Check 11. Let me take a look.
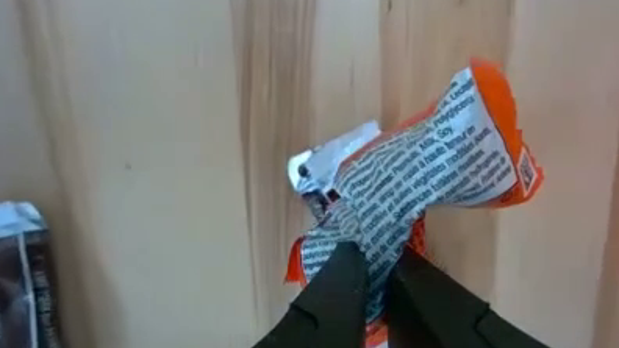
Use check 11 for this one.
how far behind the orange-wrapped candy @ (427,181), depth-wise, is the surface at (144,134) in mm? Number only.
58
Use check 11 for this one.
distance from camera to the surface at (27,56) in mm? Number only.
142
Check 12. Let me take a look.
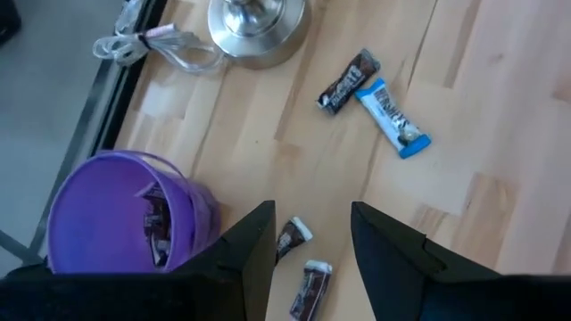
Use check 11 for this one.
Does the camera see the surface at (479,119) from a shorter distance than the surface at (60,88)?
yes
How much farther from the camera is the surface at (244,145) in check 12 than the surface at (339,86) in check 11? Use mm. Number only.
208
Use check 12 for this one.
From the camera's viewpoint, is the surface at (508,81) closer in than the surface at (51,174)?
yes
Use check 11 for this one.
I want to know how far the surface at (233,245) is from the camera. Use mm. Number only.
165
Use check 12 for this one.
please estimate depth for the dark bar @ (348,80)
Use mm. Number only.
325
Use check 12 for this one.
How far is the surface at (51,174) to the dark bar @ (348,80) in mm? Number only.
1802
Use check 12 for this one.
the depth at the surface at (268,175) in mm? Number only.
351
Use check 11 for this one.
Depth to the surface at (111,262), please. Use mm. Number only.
161
